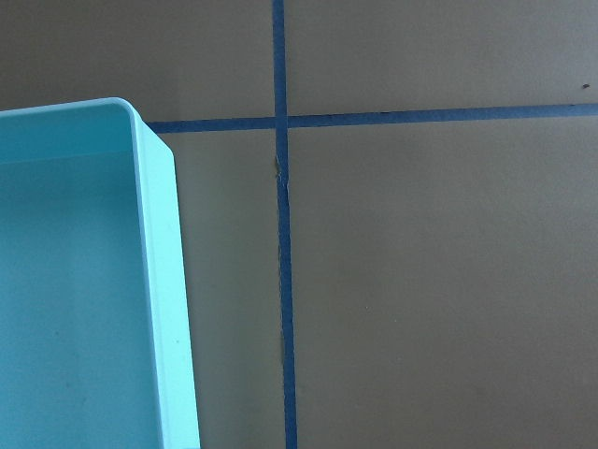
pixel 221,395 range from camera: 36.9 centimetres
pixel 230,145 camera depth: 37.3 centimetres
camera depth of pixel 226,370: 37.0 centimetres
nearer of pixel 167,376 and pixel 377,192: Pixel 167,376
depth to pixel 368,269: 36.8 centimetres
